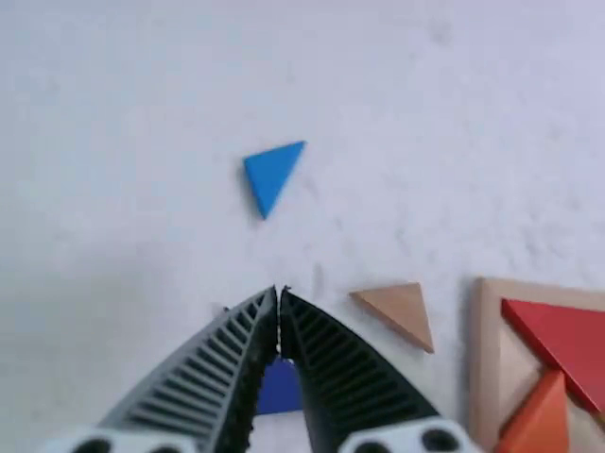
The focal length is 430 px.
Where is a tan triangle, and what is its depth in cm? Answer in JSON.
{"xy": [403, 311], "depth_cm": 19.5}
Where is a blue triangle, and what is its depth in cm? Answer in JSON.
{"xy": [269, 175], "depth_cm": 20.7}
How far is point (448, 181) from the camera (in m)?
0.23
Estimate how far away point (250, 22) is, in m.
0.24
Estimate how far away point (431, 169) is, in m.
0.23
